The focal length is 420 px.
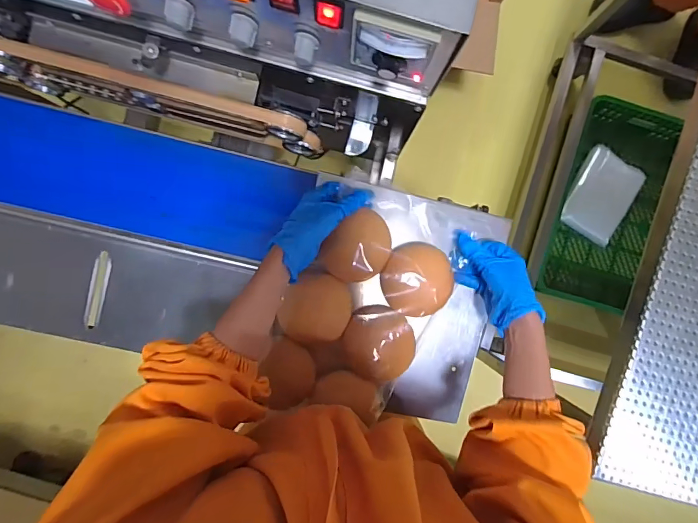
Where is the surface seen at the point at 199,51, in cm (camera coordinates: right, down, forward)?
(-15.8, -22.3, 46.9)

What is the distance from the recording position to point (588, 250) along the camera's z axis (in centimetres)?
135.1

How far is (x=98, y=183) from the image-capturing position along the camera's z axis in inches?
33.80

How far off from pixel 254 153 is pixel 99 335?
63.0cm

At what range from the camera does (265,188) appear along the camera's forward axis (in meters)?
0.942

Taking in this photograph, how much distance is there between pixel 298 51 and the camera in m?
0.403

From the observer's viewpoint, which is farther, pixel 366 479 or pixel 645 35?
pixel 645 35

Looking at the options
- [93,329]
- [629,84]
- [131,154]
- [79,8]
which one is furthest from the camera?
[629,84]

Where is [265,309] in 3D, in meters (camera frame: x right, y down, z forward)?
(-0.090, 0.053, 0.459)

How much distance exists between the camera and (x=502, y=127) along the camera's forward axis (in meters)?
1.361

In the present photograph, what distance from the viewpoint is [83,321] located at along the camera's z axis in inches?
22.96

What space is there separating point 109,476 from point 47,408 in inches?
52.96

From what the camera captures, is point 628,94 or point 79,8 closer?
point 79,8

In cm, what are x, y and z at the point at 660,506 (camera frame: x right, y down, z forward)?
(154.6, 121.6, 191.0)

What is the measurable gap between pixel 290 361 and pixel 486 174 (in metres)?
1.040

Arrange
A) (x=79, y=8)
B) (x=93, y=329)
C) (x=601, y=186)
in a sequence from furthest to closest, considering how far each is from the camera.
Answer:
(x=601, y=186)
(x=93, y=329)
(x=79, y=8)

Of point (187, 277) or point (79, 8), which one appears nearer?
point (79, 8)

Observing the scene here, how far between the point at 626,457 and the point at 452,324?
16.35 inches

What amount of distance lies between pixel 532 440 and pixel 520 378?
7.2cm

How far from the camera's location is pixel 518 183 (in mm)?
1360

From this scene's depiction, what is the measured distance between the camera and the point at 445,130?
4.556ft

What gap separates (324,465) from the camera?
0.328 m

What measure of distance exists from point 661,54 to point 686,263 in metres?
1.308
